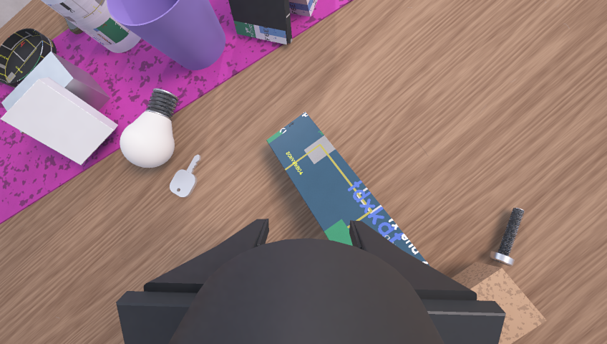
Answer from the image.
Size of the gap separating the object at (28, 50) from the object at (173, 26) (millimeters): 183 mm
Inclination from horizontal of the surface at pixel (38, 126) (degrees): 50 degrees
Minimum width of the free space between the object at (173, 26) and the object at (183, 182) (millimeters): 102 mm
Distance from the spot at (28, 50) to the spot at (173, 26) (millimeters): 301 mm
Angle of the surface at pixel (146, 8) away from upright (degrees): 7 degrees
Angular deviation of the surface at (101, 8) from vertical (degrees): 0 degrees
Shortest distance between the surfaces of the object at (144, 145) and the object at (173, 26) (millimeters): 38 mm
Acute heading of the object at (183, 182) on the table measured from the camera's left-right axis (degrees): 62 degrees
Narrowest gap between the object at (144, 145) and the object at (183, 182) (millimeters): 14 mm
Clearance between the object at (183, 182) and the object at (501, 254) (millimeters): 273 mm
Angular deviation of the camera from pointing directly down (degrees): 18 degrees
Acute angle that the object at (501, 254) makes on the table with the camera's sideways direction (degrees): 65 degrees
